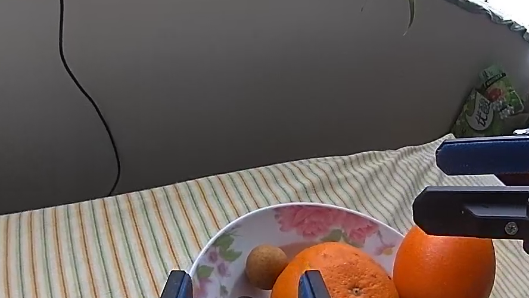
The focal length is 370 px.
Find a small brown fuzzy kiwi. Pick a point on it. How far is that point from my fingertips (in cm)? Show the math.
Where the fingertips would meet: pixel (244, 281), depth ≈ 13.1 cm
Small brown fuzzy kiwi: pixel (267, 260), depth ≈ 20.8 cm
Forward = object depth - fingertip depth = 20.8 - 13.1 = 7.7 cm
Right of the fingertips ≈ 1.3 cm
Down from the fingertips ≈ 0.8 cm
Distance = √(forward² + right² + down²) = √(7.7² + 1.3² + 0.8²) = 7.8 cm
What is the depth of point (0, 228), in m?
0.222
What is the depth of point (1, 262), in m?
0.201
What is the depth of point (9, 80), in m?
0.314
